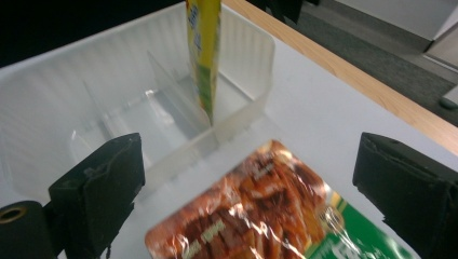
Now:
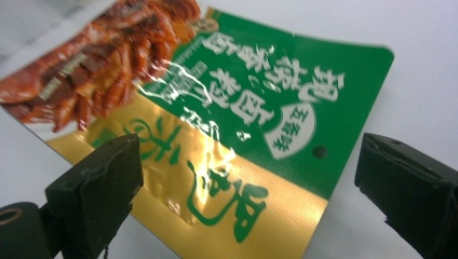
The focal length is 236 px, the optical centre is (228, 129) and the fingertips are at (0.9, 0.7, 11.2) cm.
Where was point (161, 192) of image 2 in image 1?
out of view
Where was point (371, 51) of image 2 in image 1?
out of view
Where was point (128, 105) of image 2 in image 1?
out of view
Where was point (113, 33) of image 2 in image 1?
[248, 202]
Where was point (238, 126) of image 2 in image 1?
out of view
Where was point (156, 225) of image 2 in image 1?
out of view
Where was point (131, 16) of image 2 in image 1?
[263, 185]
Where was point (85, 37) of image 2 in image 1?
[221, 193]
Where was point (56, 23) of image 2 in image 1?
[194, 161]
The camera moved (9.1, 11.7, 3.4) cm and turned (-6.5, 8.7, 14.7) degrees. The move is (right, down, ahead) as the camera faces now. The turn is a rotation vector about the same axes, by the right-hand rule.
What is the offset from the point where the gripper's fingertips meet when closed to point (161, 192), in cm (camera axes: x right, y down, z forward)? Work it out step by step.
In image 1: out of view, so can't triangulate
Depth ≈ 12.8 cm
Right of the camera = (x − centre x) × depth / focal length = (161 − 228) × 12.8 / 236 = -3.6 cm
Down from the camera = (y − centre y) × depth / focal length = (192 − 129) × 12.8 / 236 = 3.4 cm
From the fingertips = (right, down, depth) − fingertips = (-3.6, 3.4, 12.8) − (0.9, 0.7, 11.2) = (-4.5, 2.7, 1.6) cm
Would the fingertips close on that exact spot? no
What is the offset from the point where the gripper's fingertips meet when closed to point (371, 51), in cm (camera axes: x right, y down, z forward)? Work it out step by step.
In image 1: out of view, so can't triangulate
Depth ≈ 14.9 cm
Right of the camera = (x − centre x) × depth / focal length = (371 − 228) × 14.9 / 236 = 9.0 cm
Down from the camera = (y − centre y) × depth / focal length = (51 − 129) × 14.9 / 236 = -4.9 cm
From the fingertips = (right, down, depth) − fingertips = (9.0, -4.9, 14.9) − (0.9, 0.7, 11.2) = (8.1, -5.6, 3.7) cm
Would the fingertips close on that exact spot? no
